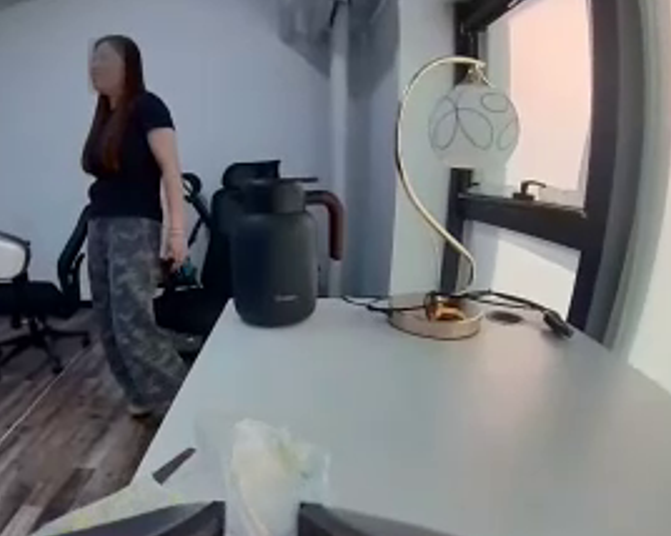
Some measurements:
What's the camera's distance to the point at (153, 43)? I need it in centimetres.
238.0
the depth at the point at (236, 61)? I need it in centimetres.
248.2
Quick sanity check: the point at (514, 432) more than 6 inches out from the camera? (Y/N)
Y
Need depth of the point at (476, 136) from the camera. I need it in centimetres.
51.3
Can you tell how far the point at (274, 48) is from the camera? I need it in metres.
2.488
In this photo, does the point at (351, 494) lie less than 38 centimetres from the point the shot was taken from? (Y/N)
Y
